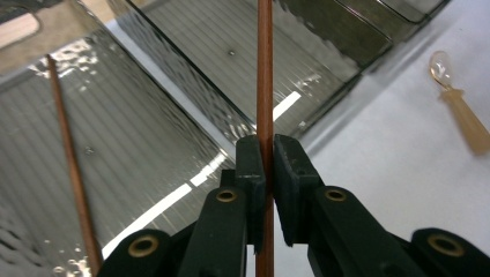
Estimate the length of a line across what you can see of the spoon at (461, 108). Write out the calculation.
Actual size ≈ 13.6 cm
Edges: (433, 54), (484, 153)
Size in pixels = √((484 - 433)² + (153 - 54)²) = 111 px
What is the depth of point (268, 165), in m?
0.096
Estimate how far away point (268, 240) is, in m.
0.088
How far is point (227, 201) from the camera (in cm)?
6.7
